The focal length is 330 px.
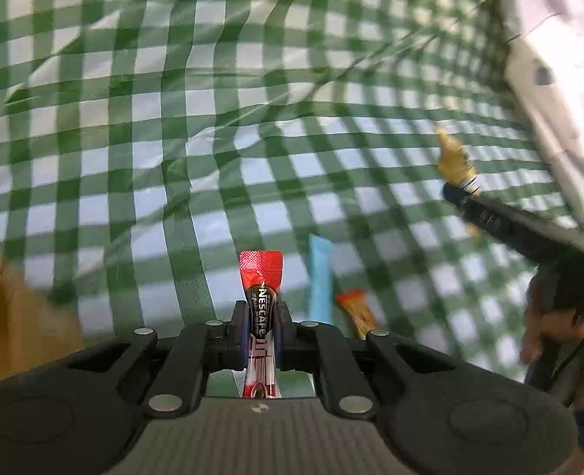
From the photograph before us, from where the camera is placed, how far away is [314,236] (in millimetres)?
324

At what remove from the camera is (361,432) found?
0.171 ft

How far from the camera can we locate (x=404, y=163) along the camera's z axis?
414 millimetres

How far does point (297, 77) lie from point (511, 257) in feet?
1.265

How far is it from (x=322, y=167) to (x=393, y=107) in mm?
209

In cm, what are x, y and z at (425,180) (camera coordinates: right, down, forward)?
(18.3, -7.5, 41.0)

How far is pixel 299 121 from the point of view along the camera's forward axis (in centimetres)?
39.0

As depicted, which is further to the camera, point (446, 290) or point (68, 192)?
point (446, 290)

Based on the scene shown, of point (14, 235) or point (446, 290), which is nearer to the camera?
point (14, 235)

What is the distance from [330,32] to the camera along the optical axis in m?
0.369

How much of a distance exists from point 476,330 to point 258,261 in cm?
29.8

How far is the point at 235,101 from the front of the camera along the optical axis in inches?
13.54

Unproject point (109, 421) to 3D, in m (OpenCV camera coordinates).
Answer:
(-0.033, 0.035, 0.047)

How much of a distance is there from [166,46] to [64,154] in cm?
16.0

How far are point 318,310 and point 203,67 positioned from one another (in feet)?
0.936

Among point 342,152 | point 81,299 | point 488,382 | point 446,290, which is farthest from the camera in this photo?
point 342,152

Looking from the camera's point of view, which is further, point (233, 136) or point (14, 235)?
point (233, 136)

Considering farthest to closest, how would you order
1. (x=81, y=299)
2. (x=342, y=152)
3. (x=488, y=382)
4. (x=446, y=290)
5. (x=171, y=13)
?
(x=342, y=152) > (x=446, y=290) > (x=171, y=13) > (x=81, y=299) > (x=488, y=382)

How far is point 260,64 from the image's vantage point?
34.8 centimetres

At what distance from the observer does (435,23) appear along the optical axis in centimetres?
44.1

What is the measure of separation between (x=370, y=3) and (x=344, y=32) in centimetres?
7.3

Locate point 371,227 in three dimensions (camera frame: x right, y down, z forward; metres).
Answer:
(0.087, -0.011, 0.349)

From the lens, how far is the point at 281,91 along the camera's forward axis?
14.18 inches
